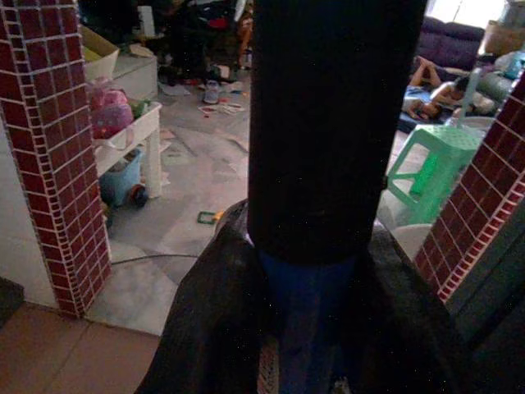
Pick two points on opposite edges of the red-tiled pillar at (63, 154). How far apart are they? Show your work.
Actual size ≈ 17.2 cm
Opposite edges: (16, 161), (92, 151)
Size in the image = √((92 − 16)² + (161 − 151)²) = 77 px
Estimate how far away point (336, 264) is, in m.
0.06
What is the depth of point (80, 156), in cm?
76.5
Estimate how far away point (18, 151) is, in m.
0.63
